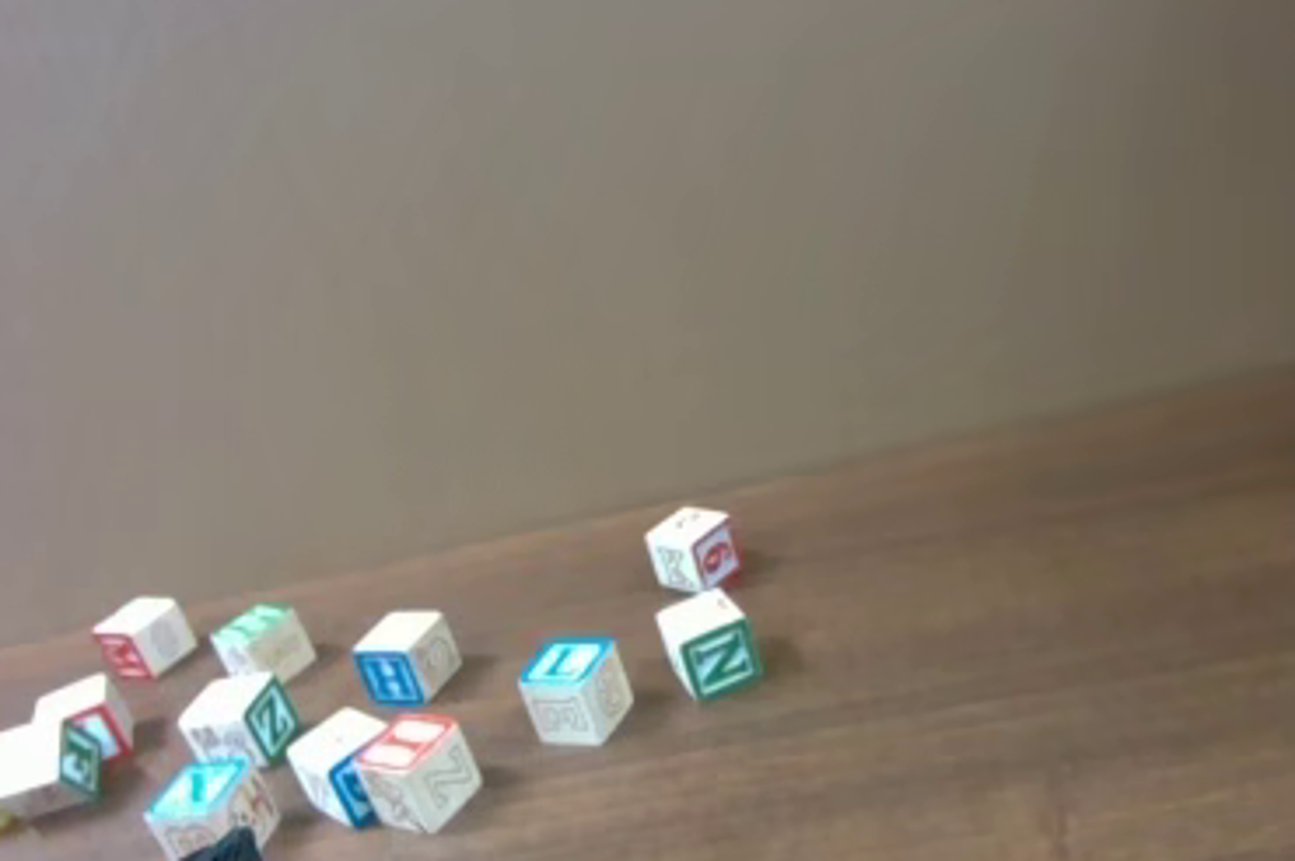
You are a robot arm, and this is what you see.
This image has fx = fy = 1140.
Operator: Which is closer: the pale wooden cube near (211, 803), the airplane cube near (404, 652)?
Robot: That would be the pale wooden cube.
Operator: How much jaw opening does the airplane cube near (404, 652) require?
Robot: Best guess: 1.7 in.
